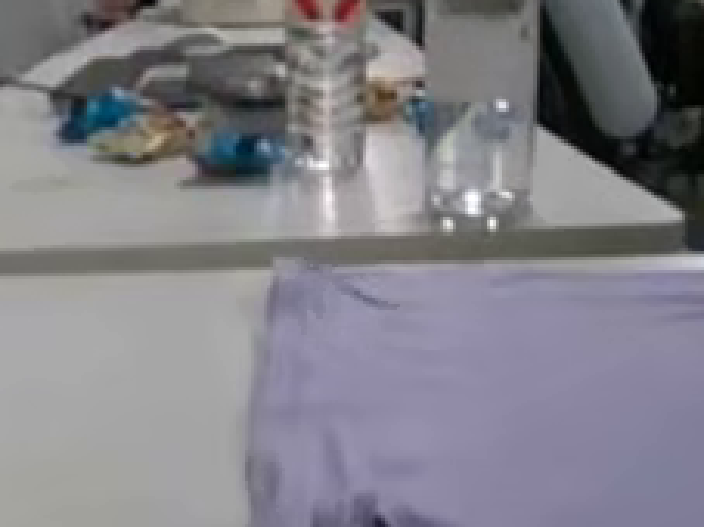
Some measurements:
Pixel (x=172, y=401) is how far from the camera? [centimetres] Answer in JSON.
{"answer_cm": 40.6}
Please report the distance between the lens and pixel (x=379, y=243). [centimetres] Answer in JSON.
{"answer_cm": 60.6}
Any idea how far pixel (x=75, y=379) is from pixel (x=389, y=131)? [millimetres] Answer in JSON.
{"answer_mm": 546}
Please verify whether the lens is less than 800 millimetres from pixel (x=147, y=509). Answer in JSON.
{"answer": true}
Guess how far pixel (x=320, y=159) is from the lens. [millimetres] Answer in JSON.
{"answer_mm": 774}
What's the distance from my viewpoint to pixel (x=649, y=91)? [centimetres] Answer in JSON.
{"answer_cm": 221.9}
